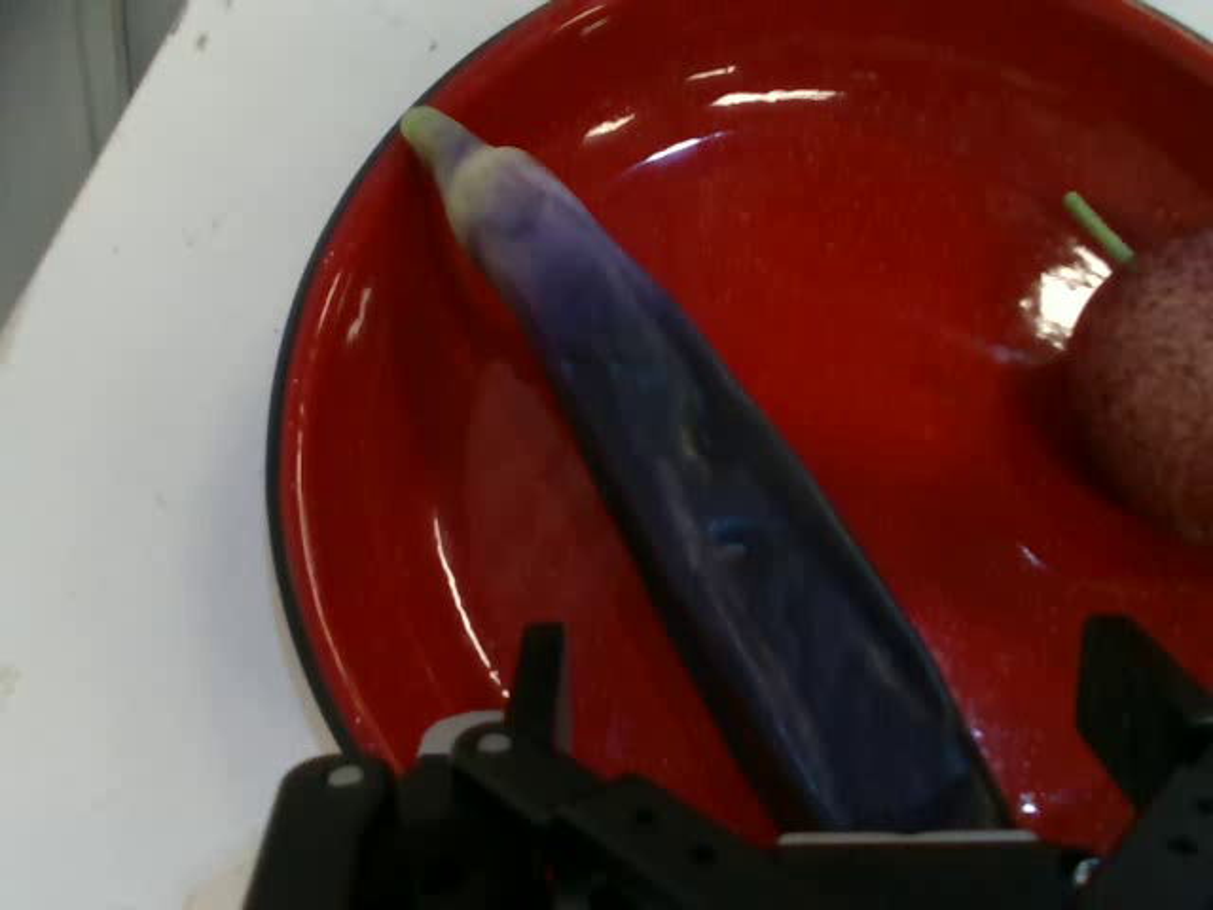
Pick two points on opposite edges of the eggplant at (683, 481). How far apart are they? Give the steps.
Physical span ≈ 3.6 cm
Opposite edges: (616, 518), (774, 432)
Apparent span = √((774 - 616)² + (518 - 432)²) = 180 px
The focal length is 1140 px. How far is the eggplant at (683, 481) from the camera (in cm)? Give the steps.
Distance = focal length × physical span / apparent span = 1140 × 3.6 / 180 = 22.8 cm
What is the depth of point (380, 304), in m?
0.261
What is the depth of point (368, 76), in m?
0.312
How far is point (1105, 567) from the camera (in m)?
0.253
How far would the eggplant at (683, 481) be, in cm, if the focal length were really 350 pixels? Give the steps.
Distance = focal length × physical span / apparent span = 350 × 3.6 / 180 = 7.0 cm
